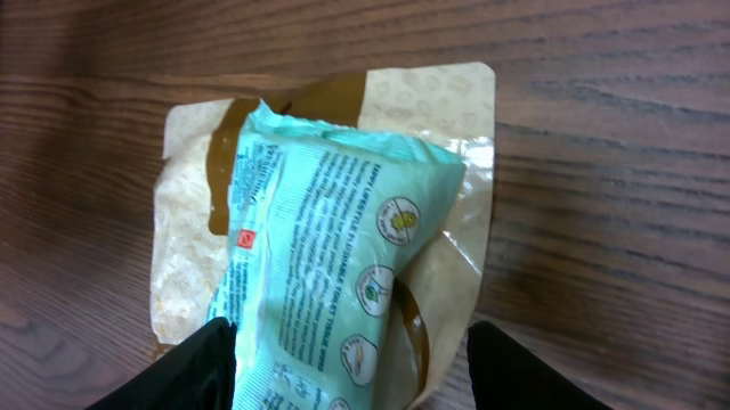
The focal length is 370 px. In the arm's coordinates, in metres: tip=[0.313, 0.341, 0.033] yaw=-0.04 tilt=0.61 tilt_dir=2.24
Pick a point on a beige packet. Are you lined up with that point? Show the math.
Beige packet: pixel (429, 103)
Where the gripper would land if lowered straight down: (361, 338)
Offset right in the picture ≈ 0.009 m
Offset up in the picture ≈ 0.069 m
Picture right, in the arm's axes = (cos(yaw), sin(yaw)) = (cos(-0.04), sin(-0.04)) = (0.999, -0.040)
Picture up, in the arm's axes = (-sin(yaw), cos(yaw)) = (0.040, 0.999)
Move = offset right × picture right + offset up × picture up = 0.009 × (0.999, -0.040) + 0.069 × (0.040, 0.999) = (0.012, 0.069) m
New position = tip + move = (0.313, 0.341) + (0.012, 0.069) = (0.325, 0.410) m
Length of the move = √(0.012² + 0.069²) = 0.070 m
Lined up (within 0.02 m)? 0.070 ≥ 0.02, so no
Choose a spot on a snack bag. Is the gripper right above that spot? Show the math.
Snack bag: pixel (343, 193)
Where the gripper would land if lowered straight down: (361, 338)
Offset right in the picture ≈ -0.006 m
Offset up in the picture ≈ 0.038 m
Picture right, in the arm's axes = (cos(yaw), sin(yaw)) = (cos(-0.04), sin(-0.04)) = (0.999, -0.040)
Picture up, in the arm's axes = (-sin(yaw), cos(yaw)) = (0.040, 0.999)
Move = offset right × picture right + offset up × picture up = -0.006 × (0.999, -0.040) + 0.038 × (0.040, 0.999) = (-0.004, 0.038) m
New position = tip + move = (0.313, 0.341) + (-0.004, 0.038) = (0.309, 0.379) m
Length of the move = √((-0.004)² + 0.038²) = 0.038 m
Lined up (within 0.02 m)? 0.038 ≥ 0.02, so no
